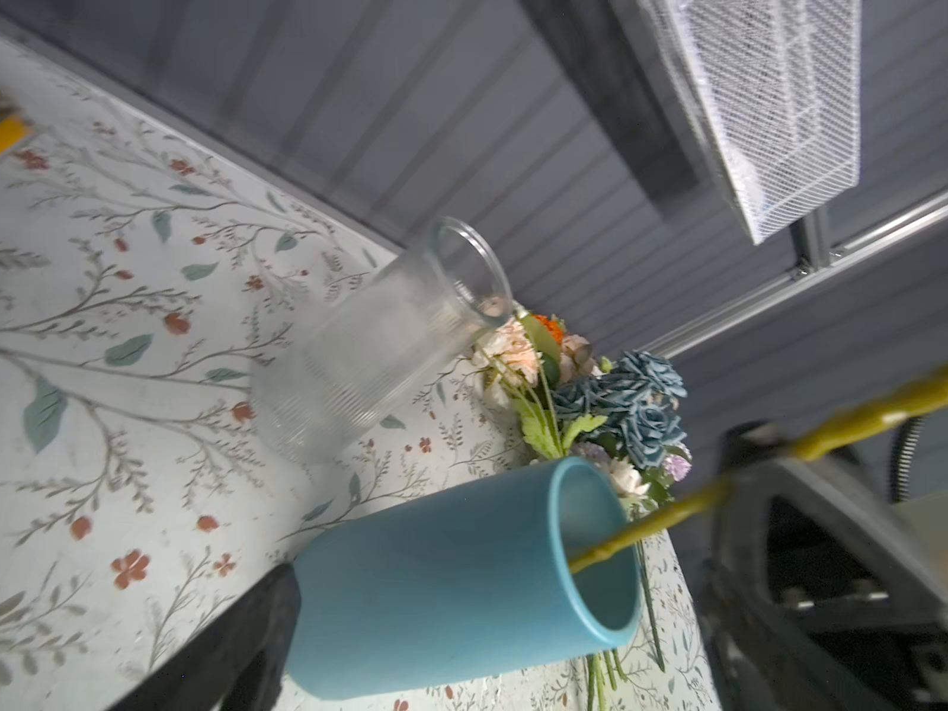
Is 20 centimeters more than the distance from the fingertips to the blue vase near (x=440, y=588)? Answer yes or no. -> Yes
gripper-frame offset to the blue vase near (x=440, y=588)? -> 2.2 centimeters left, then 7.5 centimeters down, then 5.2 centimeters forward
